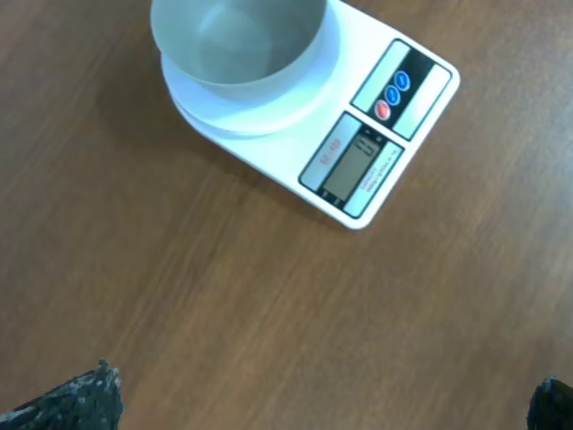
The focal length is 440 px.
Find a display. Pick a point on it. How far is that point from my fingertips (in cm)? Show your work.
Where the fingertips would meet: at (327, 399), depth: about 9.5 cm
Display: at (356, 160), depth: about 33.4 cm
Ahead = object depth - fingertip depth = 33.4 - 9.5 = 23.9 cm
Right of the fingertips: about 1.9 cm
Down from the fingertips: about -9.7 cm
Total distance = sqrt(ahead^2 + right^2 + down^2) = sqrt(23.9^2 + 1.9^2 + (-9.7)^2) = 25.9 cm
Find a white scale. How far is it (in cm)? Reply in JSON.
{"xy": [329, 135], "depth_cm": 33.6}
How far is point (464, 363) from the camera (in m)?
0.32
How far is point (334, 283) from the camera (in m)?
0.34
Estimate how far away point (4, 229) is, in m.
0.37
